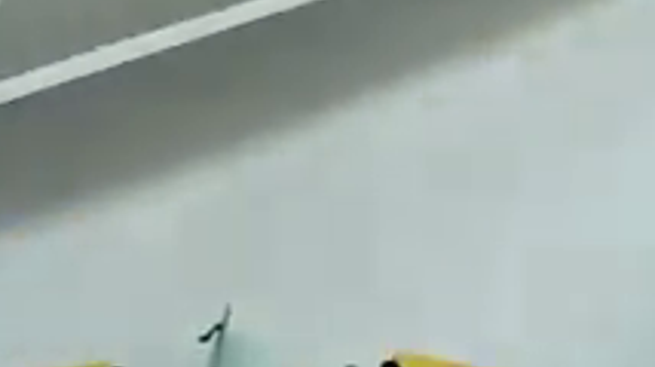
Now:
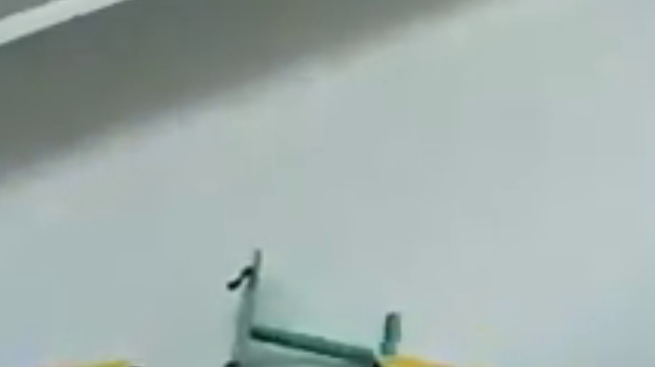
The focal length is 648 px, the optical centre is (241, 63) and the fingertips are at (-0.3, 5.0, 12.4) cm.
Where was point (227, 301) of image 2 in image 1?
[197, 351]
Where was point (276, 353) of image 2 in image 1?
out of view
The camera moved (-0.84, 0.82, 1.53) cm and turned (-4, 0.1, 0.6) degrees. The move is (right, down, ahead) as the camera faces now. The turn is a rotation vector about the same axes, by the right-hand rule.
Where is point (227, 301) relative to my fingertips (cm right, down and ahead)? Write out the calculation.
Match in image 1: (197, 351)
Lens distortion: too large to triangulate
Depth by eye: about 16.6 cm
Right of the camera: about -0.4 cm
Down from the camera: about 6.4 cm
From the fingertips = (right, down, depth) - fingertips = (-0.4, 6.4, 16.6) - (-0.3, 5.0, 12.4) = (-0.1, 1.4, 4.2) cm
Between the fingers? no
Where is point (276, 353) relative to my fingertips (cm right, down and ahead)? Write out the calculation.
Match in image 1: out of view, so can't triangulate
Depth by eye: about 15.4 cm
Right of the camera: about 0.9 cm
Down from the camera: about 7.4 cm
From the fingertips = (right, down, depth) - fingertips = (0.9, 7.4, 15.4) - (-0.3, 5.0, 12.4) = (1.2, 2.4, 3.0) cm
Between the fingers? no
